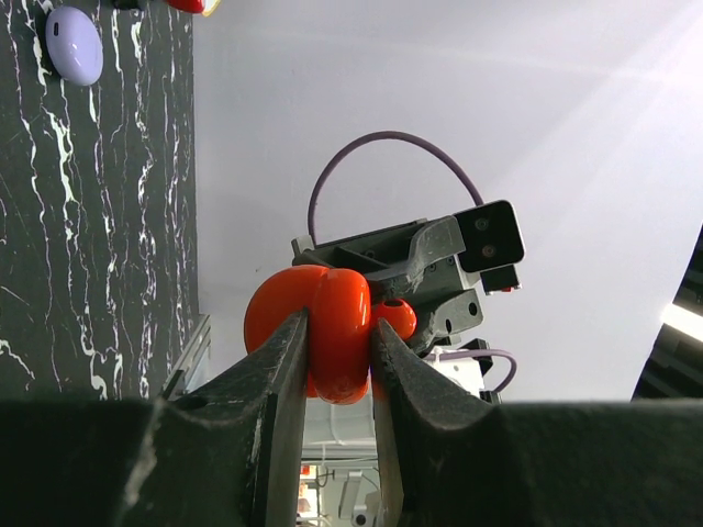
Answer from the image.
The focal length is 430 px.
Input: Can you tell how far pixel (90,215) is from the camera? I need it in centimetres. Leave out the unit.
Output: 35.4
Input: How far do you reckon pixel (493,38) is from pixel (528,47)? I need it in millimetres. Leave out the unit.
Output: 62
